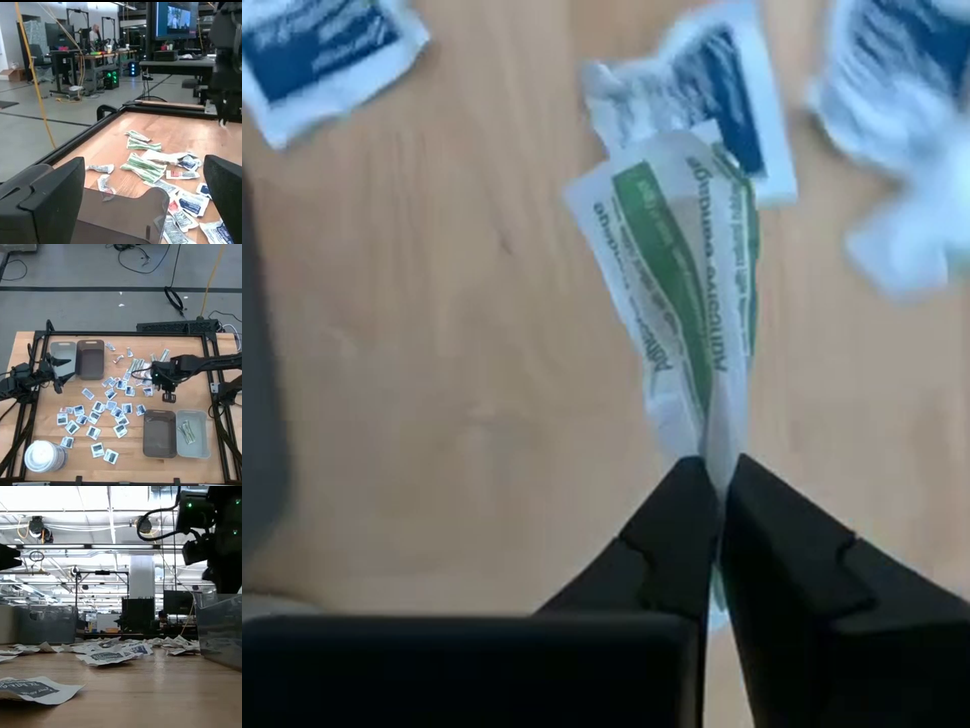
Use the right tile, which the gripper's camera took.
Distance of the surface at (456,185) from the lens (inches)?

6.6 inches

What is the depth value of the blue-printed packets located at (315,49) (inches)?

6.5 inches

What distance separates the blue-printed packets located at (315,49) from the wrapped strip located at (690,274) (inches)?

4.7 inches

i need the depth for the wrapped strip located at (690,274)
I need it in inches.

4.3 inches

